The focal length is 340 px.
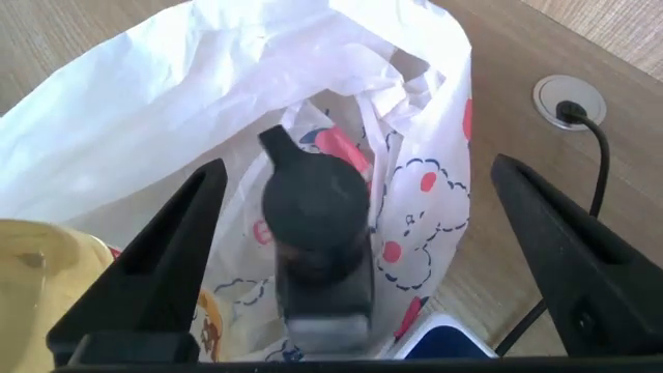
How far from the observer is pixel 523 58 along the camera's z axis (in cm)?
31.4

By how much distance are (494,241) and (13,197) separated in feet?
1.012

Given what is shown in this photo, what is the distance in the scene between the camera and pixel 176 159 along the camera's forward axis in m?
0.255

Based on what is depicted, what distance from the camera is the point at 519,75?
30.6cm

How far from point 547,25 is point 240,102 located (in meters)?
0.299

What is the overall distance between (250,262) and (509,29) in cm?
32.3

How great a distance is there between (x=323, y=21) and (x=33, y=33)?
0.308 m

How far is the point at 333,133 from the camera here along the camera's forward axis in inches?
9.94

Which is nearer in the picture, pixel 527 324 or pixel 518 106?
pixel 527 324

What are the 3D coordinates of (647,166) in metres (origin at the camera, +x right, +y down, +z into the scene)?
(0.248, -0.014, 0.262)

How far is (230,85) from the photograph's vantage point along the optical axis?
24.5 centimetres

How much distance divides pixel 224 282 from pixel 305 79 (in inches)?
6.15

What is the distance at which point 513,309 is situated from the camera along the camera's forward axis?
21.3cm

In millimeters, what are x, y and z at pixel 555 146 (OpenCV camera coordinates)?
(183, -30, 273)

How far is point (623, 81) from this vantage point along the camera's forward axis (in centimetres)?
28.9

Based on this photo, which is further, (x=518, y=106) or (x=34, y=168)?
(x=518, y=106)

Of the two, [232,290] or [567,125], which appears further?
[567,125]

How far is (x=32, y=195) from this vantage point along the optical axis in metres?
0.207

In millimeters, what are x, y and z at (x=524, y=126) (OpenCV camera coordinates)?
(163, -48, 282)

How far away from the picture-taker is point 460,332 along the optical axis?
0.184 metres

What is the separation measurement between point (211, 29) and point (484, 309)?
0.825ft
